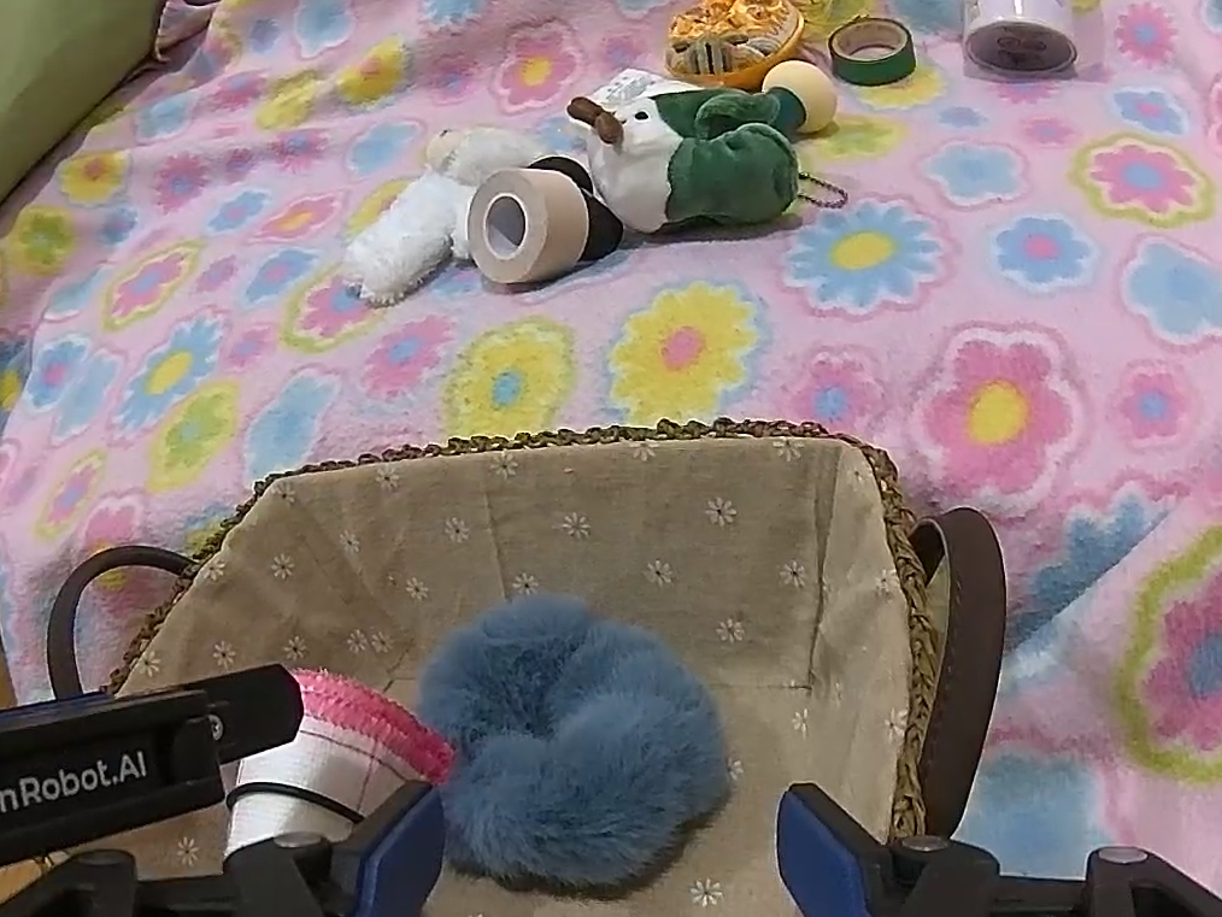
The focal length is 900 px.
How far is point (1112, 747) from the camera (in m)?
0.236
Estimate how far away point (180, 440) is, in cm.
37.0
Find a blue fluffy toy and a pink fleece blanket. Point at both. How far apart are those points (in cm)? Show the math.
Blue fluffy toy: at (581, 752), depth ≈ 26.4 cm
Pink fleece blanket: at (1135, 294), depth ≈ 26.9 cm
Difference across the image ≈ 24.7 cm
Depth difference = 26.9 - 26.4 = 0.5 cm
Total distance = √(difference across the image² + depth difference²) = √(24.7² + 0.5²) = 24.7 cm
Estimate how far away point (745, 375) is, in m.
0.296
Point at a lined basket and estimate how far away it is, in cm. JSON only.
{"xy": [858, 559], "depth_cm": 24.5}
